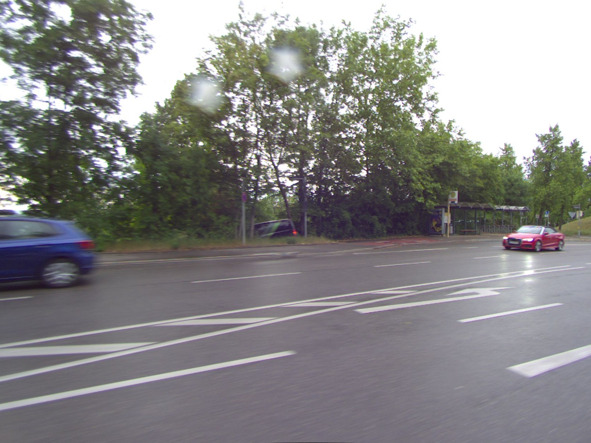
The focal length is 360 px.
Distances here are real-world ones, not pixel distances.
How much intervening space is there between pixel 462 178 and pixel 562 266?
72.9 ft

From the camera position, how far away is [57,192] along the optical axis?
14.0 m

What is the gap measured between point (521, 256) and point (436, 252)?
3.50 m

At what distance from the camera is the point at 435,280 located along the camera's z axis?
9.01 m

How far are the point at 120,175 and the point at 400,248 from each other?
13.7 m

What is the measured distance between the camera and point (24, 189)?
12.5 m

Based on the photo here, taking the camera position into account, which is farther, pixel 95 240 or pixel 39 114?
pixel 39 114

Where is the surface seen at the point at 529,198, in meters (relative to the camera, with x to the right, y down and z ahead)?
(30.07, -2.87, 45.25)

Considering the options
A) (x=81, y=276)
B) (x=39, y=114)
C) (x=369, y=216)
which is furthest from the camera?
(x=369, y=216)

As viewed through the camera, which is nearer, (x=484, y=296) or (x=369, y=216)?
(x=484, y=296)

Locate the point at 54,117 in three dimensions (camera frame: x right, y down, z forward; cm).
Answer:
(-840, -348, 1322)

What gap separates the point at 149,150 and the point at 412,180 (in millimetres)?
20195

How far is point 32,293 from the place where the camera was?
7445 mm

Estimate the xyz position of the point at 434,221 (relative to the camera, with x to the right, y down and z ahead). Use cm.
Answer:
(1133, -2, 2893)

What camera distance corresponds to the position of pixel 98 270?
814 cm

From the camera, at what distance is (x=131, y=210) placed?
48.9 feet

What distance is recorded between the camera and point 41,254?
24.8ft

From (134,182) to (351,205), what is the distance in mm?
15780

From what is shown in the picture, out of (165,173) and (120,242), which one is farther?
(165,173)

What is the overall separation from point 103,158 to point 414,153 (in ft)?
58.9

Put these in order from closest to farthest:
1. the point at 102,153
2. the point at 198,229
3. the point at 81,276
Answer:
1. the point at 81,276
2. the point at 102,153
3. the point at 198,229

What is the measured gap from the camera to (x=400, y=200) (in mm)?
27000

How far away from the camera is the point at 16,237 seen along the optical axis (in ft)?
24.6
